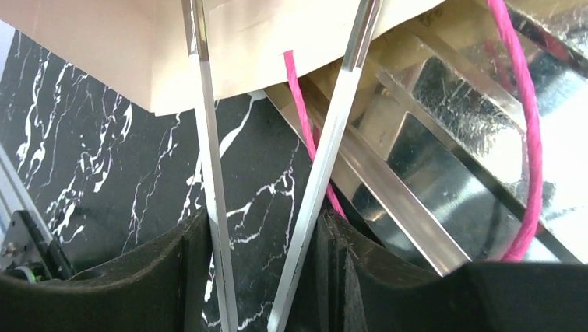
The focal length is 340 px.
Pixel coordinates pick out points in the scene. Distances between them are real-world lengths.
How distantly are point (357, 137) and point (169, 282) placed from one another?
0.097 meters

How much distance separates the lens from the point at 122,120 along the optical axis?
0.250 metres

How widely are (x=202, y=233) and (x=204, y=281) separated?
1.9 cm

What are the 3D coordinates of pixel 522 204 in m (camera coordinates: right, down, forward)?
(0.077, 0.013, 0.115)

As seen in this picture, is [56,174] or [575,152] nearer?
[575,152]

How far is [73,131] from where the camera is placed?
29.0 centimetres

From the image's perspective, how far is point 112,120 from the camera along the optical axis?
25.7cm

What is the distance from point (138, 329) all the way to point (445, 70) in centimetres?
13.1

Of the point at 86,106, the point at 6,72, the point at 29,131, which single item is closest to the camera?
the point at 86,106

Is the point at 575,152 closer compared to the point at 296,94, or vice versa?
the point at 575,152

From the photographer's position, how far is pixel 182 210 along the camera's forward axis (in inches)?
8.09

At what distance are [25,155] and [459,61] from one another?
406mm

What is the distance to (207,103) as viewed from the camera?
12.5 cm

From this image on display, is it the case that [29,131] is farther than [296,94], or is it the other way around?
[29,131]

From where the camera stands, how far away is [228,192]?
187 millimetres

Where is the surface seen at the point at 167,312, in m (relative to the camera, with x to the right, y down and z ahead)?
(-0.031, 0.036, 0.080)

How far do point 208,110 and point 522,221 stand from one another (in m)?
0.116

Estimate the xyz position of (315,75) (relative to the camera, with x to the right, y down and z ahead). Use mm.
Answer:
(10, -42, 160)

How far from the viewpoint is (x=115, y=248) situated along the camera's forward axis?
0.241 meters

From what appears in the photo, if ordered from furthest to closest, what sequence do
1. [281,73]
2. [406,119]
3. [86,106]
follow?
[86,106] → [281,73] → [406,119]

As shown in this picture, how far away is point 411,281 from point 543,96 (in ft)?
0.294

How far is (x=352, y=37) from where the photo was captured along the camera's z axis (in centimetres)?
11.9

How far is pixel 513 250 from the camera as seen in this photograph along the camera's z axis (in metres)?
0.113
